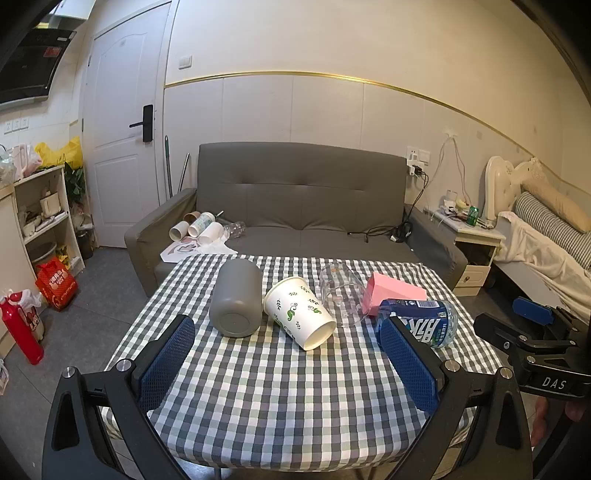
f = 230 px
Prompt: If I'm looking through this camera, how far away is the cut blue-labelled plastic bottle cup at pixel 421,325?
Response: 24.0 cm

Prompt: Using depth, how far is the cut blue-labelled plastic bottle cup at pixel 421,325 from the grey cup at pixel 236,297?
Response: 23.5 cm

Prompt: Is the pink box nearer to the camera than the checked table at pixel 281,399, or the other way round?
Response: the checked table

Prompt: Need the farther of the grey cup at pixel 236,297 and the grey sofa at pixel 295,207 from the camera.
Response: the grey sofa

